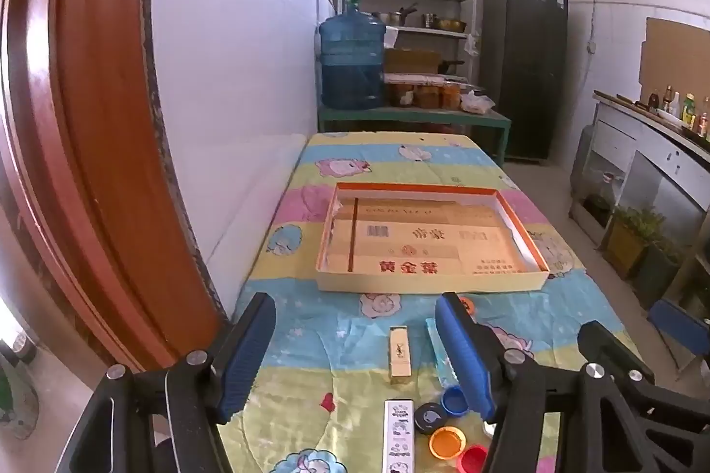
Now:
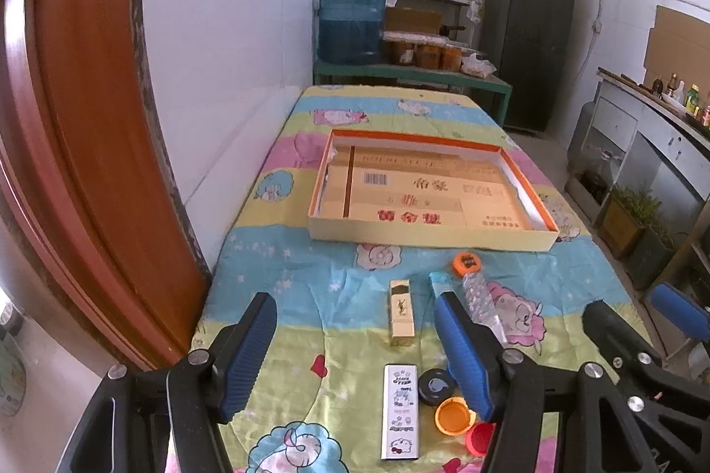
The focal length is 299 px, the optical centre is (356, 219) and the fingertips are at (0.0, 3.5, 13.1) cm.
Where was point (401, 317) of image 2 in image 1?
[399, 359]
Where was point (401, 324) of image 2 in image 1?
[399, 365]
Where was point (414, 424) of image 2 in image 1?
[410, 450]
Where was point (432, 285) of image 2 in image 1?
[428, 329]
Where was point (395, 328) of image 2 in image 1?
[394, 368]
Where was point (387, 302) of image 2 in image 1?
[387, 346]
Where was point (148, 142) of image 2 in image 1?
[173, 212]
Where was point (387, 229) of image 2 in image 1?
[388, 279]
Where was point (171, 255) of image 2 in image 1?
[193, 304]
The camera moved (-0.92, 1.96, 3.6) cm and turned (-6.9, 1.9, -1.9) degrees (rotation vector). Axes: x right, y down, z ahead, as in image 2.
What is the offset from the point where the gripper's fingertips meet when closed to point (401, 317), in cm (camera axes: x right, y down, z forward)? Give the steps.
Same point in image 1: (399, 359)
Lens distortion: too large to triangulate
Depth by eye: about 23.7 cm
Right of the camera: about 3.7 cm
Down from the camera: about 8.1 cm
Offset = (right, down, depth) - fingertips = (3.7, 8.1, 23.7) - (0.0, 3.5, 13.1) = (3.7, 4.6, 10.6) cm
Between the fingers? no
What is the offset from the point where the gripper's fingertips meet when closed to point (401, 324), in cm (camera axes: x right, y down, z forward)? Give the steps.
Same point in image 1: (399, 365)
Lens distortion: too large to triangulate
Depth by eye: about 23.1 cm
Right of the camera: about 3.7 cm
Down from the camera: about 8.6 cm
Offset = (right, down, depth) - fingertips = (3.7, 8.6, 23.1) - (0.0, 3.5, 13.1) = (3.7, 5.1, 10.0) cm
Between the fingers? no
